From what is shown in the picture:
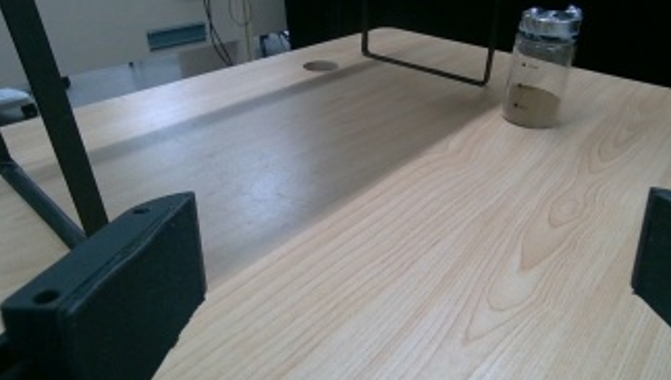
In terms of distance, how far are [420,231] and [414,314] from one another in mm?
86

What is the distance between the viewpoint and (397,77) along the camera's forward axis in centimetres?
66.6

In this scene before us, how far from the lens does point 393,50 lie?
78.7cm

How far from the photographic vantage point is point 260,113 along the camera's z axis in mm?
562

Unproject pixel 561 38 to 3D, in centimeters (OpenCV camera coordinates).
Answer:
(24.0, -16.1, 45.7)

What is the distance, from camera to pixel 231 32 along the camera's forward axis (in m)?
1.80

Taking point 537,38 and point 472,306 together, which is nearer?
point 472,306

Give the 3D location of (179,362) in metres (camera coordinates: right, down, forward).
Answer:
(-0.085, 0.095, 0.258)

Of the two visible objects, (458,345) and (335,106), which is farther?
(335,106)

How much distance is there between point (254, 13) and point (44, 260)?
1.68 meters

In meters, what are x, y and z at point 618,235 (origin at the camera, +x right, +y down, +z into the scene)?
(0.221, 0.036, 0.338)

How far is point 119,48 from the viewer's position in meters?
1.57

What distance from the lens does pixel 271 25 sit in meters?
1.90

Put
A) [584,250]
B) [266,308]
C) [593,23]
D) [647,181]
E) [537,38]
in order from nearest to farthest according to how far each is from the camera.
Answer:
[266,308] < [584,250] < [647,181] < [537,38] < [593,23]

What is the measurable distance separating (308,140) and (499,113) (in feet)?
0.80

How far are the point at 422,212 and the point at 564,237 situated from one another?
111 millimetres

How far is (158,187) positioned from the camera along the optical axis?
1.380 ft

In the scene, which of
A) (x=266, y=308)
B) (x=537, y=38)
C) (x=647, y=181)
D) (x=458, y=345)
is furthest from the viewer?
(x=537, y=38)

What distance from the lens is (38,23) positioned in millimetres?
210

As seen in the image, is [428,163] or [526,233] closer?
[526,233]

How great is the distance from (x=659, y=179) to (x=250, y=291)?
0.39 m

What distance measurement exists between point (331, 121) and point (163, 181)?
202mm

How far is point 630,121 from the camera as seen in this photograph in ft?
1.70
